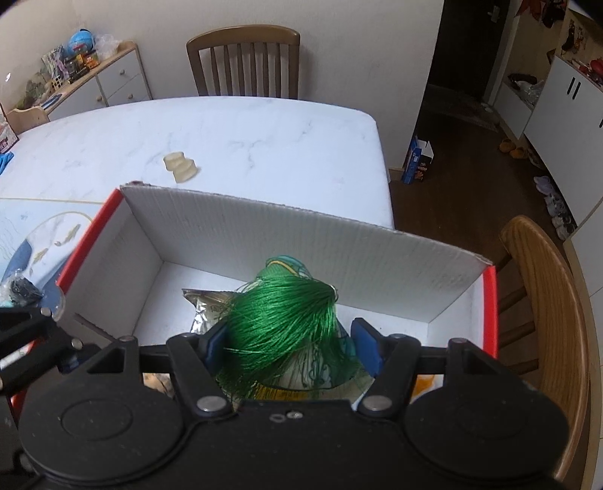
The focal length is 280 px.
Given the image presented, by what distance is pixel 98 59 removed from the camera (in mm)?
747

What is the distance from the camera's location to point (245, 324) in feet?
0.380

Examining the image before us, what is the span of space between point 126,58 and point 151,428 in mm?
1407

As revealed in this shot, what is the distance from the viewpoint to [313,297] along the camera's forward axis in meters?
0.118

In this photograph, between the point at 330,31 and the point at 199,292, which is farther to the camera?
the point at 330,31

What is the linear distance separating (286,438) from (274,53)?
117.0 centimetres

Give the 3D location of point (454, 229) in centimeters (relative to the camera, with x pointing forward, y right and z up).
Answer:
(123.3, 78.2, 13.8)

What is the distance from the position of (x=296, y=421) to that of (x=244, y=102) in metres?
0.515

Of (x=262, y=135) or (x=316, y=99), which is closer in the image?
(x=262, y=135)

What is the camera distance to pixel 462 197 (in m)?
1.353

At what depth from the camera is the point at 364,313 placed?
241 millimetres

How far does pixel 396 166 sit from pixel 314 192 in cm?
118.9

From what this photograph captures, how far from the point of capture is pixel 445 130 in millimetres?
1732

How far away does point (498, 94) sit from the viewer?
179.1 centimetres

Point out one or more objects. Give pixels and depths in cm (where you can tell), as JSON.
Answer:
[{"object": "placemat", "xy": [38, 230]}, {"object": "green tassel ornament", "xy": [278, 316], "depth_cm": 11.4}, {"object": "marble table", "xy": [264, 139], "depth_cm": 38.3}, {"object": "box", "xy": [264, 226], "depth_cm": 18.7}]

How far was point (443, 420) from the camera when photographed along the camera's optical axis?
0.155 feet

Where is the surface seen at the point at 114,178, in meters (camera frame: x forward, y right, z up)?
(0.355, -0.281, 0.121)

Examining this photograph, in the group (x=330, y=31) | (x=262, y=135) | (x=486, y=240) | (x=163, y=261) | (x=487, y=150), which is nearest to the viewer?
(x=163, y=261)
